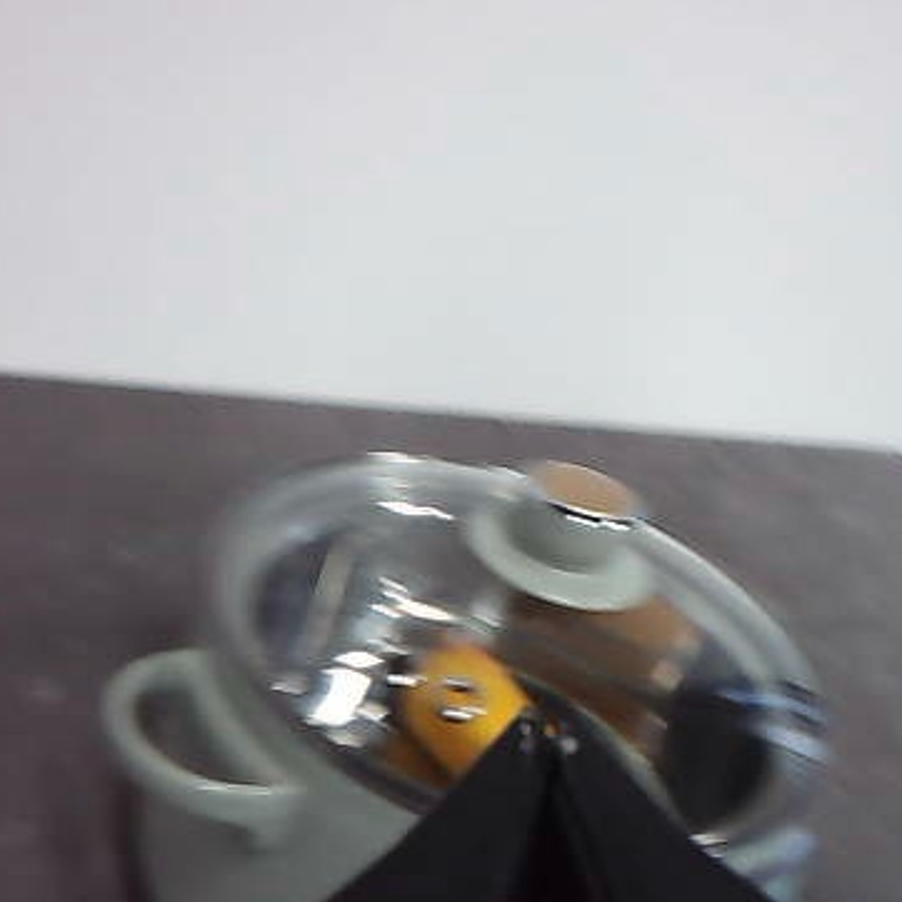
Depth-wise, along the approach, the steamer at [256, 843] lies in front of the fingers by 7 inches.
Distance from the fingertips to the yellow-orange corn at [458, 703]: 9 inches.
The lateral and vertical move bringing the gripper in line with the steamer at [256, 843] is 3 inches left and 5 inches down.
